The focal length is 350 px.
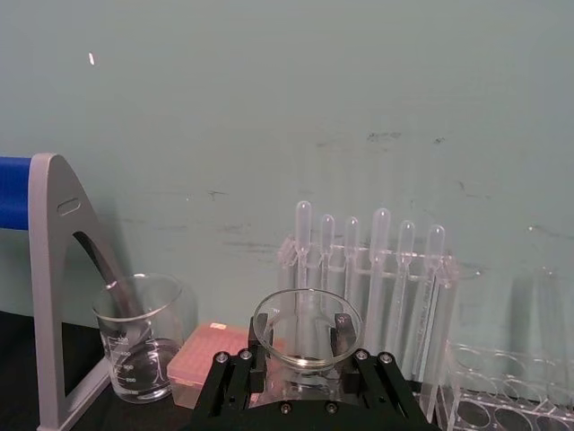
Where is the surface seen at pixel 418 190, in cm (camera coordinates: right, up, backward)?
(12.8, 2.4, -33.9)

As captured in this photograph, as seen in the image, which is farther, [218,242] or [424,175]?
[218,242]

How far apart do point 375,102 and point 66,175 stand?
30.0 centimetres

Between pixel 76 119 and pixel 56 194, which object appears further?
pixel 76 119

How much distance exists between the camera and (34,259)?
32.6 centimetres

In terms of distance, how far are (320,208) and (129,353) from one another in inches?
9.80

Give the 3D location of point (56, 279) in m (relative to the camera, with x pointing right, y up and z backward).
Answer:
(-0.218, -0.061, -0.334)

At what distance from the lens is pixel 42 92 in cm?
40.1

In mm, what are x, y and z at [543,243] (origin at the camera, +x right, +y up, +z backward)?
(243, -26, -329)

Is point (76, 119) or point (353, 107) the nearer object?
point (353, 107)

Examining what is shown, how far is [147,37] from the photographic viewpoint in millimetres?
350

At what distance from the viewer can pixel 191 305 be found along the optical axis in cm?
45.8

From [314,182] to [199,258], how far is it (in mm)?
173

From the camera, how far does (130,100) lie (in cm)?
37.9

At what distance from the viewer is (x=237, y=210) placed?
1.294 ft

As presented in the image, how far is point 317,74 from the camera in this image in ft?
1.062

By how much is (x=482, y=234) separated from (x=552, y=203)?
0.206ft

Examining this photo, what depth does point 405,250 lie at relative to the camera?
0.350m

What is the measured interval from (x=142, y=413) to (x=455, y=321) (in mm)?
353

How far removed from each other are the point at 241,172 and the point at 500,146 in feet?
0.806

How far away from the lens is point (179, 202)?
409mm
